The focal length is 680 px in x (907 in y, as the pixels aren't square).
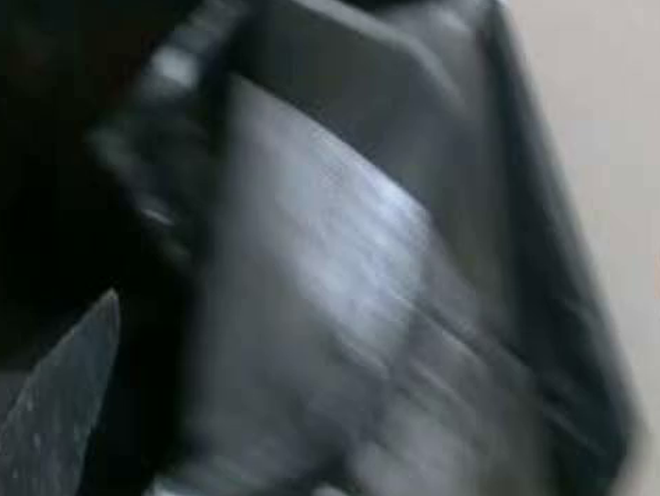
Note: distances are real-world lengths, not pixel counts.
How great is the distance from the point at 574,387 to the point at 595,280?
0.147 feet

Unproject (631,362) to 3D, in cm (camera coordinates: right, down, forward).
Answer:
(12.5, 3.6, 28.1)

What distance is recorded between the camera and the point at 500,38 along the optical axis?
294 millimetres

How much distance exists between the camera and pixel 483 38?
0.966ft

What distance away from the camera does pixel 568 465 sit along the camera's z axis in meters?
0.261

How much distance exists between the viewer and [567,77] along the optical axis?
30.6cm

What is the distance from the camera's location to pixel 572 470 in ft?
0.854

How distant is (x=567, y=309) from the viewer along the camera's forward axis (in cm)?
26.9

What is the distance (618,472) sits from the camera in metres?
0.260

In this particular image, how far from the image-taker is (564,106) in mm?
305

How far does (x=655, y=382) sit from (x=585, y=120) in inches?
3.50

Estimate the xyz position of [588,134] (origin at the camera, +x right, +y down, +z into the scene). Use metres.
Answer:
(0.114, -0.038, 0.299)

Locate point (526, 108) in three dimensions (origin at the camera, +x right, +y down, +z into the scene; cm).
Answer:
(8.4, -4.5, 28.9)

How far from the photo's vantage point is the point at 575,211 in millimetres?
298
